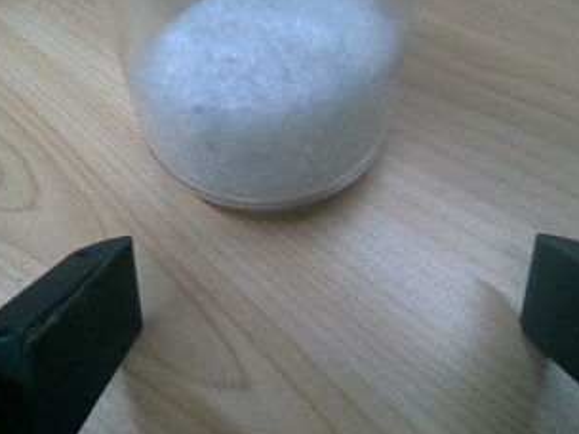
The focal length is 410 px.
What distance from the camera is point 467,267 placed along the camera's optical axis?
4.94 inches

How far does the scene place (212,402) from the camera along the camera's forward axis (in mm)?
106

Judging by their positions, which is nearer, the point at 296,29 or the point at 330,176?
the point at 296,29

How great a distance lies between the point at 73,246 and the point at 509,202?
0.14m

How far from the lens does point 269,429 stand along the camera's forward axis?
0.10 m

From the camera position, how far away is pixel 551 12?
0.610 feet

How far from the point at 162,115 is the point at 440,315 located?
9.4 cm

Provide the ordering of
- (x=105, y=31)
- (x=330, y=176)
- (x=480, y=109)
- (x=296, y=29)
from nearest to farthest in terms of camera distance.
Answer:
(x=296, y=29), (x=330, y=176), (x=480, y=109), (x=105, y=31)

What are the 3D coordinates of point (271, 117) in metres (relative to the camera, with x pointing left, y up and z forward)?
(0.004, 0.024, 0.099)

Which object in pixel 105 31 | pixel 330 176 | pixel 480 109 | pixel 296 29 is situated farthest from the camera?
pixel 105 31

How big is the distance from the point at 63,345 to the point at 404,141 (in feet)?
0.41

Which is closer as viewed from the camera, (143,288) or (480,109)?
(143,288)

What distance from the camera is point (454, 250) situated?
0.13m

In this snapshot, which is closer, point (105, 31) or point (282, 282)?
point (282, 282)

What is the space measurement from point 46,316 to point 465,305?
106mm

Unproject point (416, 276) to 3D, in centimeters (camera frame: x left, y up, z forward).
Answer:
(-3.8, -1.8, 12.4)

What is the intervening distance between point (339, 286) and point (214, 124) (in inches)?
2.29

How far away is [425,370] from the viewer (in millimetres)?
111

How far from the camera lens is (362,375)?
0.11m

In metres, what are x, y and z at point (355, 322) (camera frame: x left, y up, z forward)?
(-0.019, -0.030, 0.117)

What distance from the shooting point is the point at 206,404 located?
0.11 metres

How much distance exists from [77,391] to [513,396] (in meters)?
0.10

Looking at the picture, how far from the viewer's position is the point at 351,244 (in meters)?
0.13
